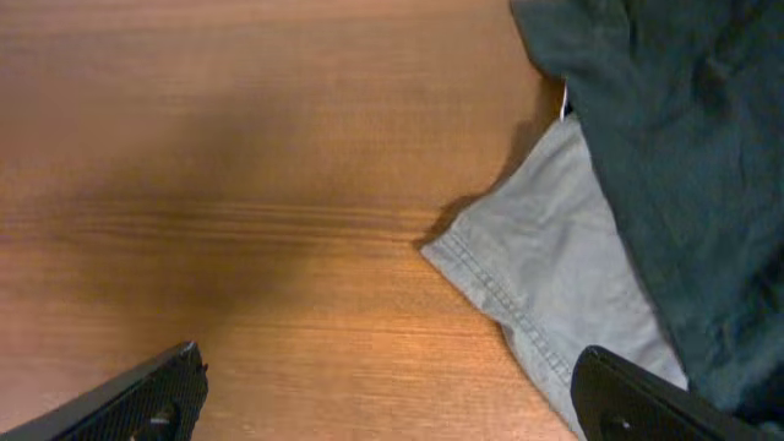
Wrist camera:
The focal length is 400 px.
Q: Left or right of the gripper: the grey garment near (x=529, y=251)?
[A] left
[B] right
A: [B]
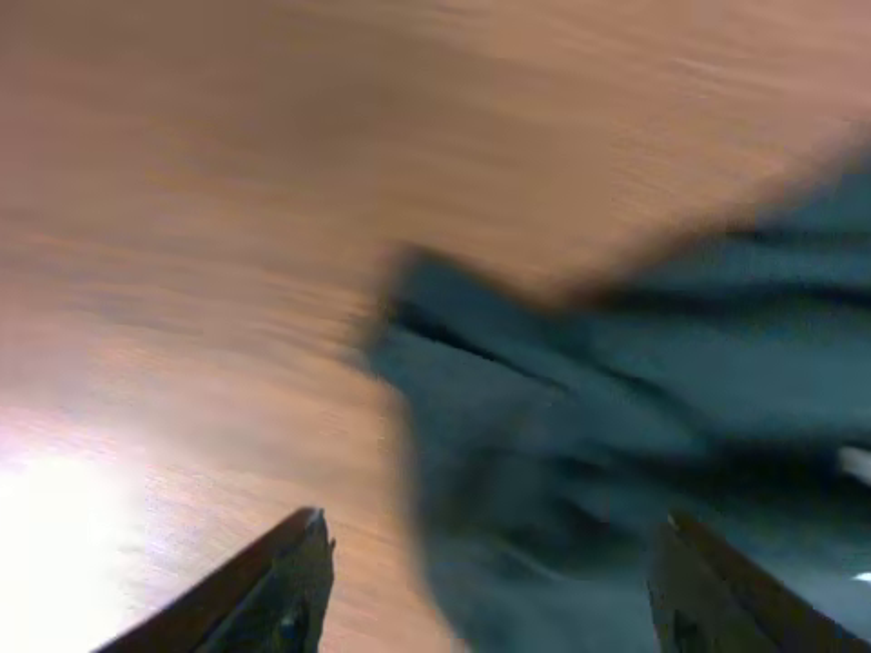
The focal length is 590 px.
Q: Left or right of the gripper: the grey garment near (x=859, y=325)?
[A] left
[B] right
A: [B]
